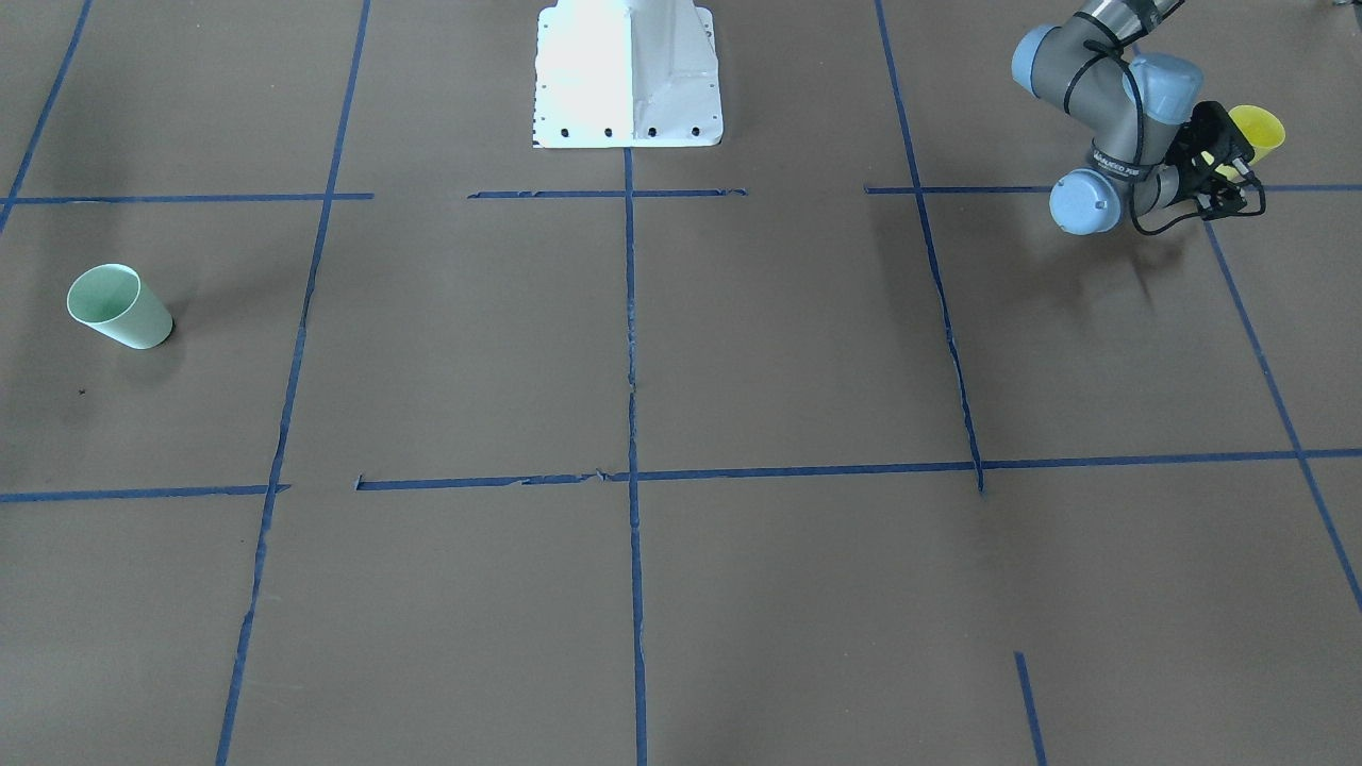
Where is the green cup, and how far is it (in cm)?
(113, 299), 85.3 cm
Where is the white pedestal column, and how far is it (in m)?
(612, 75), 0.995 m
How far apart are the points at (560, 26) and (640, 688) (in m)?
0.831
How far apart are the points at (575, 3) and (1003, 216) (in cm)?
63.9
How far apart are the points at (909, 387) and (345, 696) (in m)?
0.702
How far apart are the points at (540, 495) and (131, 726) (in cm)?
44.3
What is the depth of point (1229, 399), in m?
0.911
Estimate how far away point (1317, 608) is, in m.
0.808
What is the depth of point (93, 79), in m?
1.033
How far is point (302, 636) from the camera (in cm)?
75.3
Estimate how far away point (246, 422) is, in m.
0.844
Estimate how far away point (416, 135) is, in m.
1.020
